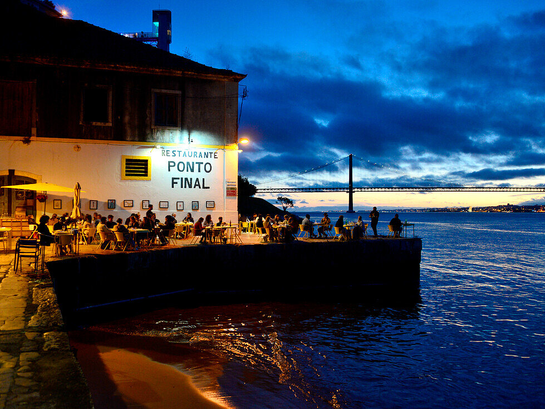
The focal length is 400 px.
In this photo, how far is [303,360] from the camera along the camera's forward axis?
353 inches

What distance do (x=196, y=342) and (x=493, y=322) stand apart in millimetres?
9686

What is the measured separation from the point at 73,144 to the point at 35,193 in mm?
2561

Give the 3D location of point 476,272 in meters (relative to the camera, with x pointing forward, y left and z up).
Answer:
(23.78, -12.03, -4.02)

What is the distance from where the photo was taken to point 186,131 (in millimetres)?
18511

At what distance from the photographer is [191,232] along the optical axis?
16858mm

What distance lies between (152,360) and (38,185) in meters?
9.08

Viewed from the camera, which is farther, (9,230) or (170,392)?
(9,230)

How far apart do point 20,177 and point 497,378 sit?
1786 cm

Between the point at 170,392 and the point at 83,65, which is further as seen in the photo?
the point at 83,65

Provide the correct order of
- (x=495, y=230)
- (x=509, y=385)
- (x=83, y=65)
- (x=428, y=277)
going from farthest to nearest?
(x=495, y=230), (x=428, y=277), (x=83, y=65), (x=509, y=385)

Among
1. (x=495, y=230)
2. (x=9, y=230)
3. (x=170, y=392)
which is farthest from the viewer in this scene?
(x=495, y=230)

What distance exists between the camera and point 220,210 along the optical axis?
18.8m

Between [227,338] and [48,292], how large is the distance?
14.5 ft

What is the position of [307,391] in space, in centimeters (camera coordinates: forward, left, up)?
(745, -65, -346)

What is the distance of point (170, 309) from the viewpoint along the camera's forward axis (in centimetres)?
1257

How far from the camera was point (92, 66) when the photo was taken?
56.7 feet

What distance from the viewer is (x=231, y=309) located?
12978 millimetres

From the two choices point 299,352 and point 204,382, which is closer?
point 204,382

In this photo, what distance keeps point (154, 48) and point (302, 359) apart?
661 inches

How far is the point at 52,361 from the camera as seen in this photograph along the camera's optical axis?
173 inches

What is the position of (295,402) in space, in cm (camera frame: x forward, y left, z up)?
(694, -40, -340)

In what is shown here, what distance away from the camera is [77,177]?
674 inches
